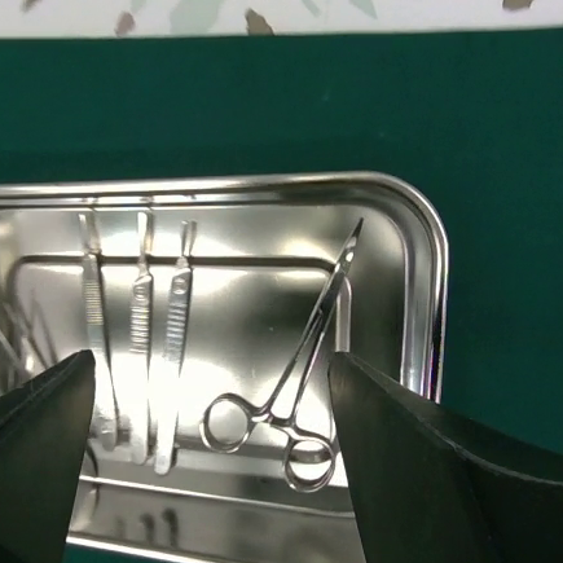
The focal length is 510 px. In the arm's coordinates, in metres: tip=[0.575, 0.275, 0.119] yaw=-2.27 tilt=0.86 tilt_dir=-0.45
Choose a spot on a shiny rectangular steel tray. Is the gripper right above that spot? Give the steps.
Shiny rectangular steel tray: at (224, 514)
Where the gripper would land: (266, 332)
Error right in the picture ≈ -0.021 m
Error up in the picture ≈ -0.091 m
Picture right, in the arm's axes = (cos(yaw), sin(yaw)) = (cos(-2.27), sin(-2.27)) = (-0.644, -0.765)
Picture up, in the arm's axes = (-sin(yaw), cos(yaw)) = (0.765, -0.644)
Move = error right × picture right + error up × picture up = -0.021 × (-0.644, -0.765) + (-0.091) × (0.765, -0.644) = (-0.056, 0.075) m
Goal = tip + move = (0.575, 0.275) + (-0.056, 0.075) = (0.519, 0.350) m
Distance to move = √((-0.056)² + 0.075²) = 0.094 m
Lined up (within 0.02 m)? 0.094 ≥ 0.02, so no
